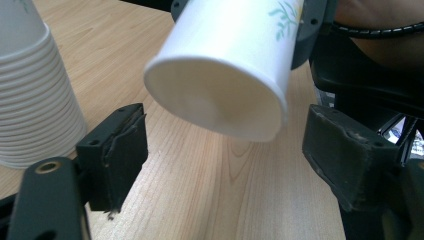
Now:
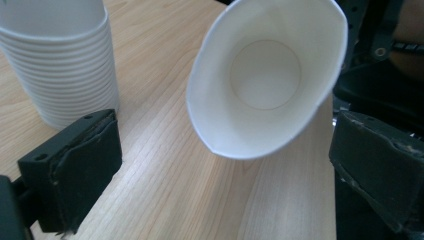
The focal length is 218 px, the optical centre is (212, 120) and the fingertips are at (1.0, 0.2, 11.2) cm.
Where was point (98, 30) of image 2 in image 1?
[38, 47]
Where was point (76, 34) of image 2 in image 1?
[11, 52]
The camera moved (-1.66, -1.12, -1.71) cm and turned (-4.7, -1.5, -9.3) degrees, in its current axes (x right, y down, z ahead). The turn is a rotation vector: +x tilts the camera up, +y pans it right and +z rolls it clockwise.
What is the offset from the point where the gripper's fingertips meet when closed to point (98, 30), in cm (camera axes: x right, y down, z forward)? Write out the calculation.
In image 1: (38, 47)
Lens distortion: small
Without the rotation = (38, 47) rotated by (4.7, 1.5, 9.3) degrees = (57, 1)
Parallax in x = 57 − 98 = -41 px
Pixels from centre = 57 − 212 = -155 px
Depth = (focal length × move right − pixels from centre × move ahead) / parallax = (218 × (-1.66) − (-155) × (-1.71)) / (-41) = (-361.88 − 265.05) / (-41) = -626.93 / (-41) = 15.3 cm
Right of the camera = (x − centre x) × depth / focal length = (98 − 212) × 15.3 / 218 = -8.0 cm
Down from the camera = (y − centre y) × depth / focal length = (30 − 120) × 15.3 / 218 = -6.3 cm
Offset = (right, down, depth) − fingertips = (-8.0, -6.3, 15.3) − (1.0, 0.2, 11.2) = (-9.0, -6.5, 4.1) cm
Between the fingers? no
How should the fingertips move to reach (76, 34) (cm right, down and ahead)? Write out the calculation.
In image 1: (11, 52)
Lens distortion: small
Without the rotation = (11, 52) rotated by (4.7, 1.5, 9.3) degrees = (30, 2)
Parallax in x = 30 − 76 = -46 px
Pixels from centre = 30 − 212 = -182 px
Depth = (focal length × move right − pixels from centre × move ahead) / parallax = (218 × (-1.66) − (-182) × (-1.71)) / (-46) = (-361.88 − 311.22) / (-46) = -673.1 / (-46) = 14.6 cm
Right of the camera = (x − centre x) × depth / focal length = (76 − 212) × 14.6 / 218 = -9.1 cm
Down from the camera = (y − centre y) × depth / focal length = (34 − 120) × 14.6 / 218 = -5.8 cm
Offset = (right, down, depth) − fingertips = (-9.1, -5.8, 14.6) − (1.0, 0.2, 11.2) = (-10.1, -6.0, 3.4) cm
Between the fingers? no
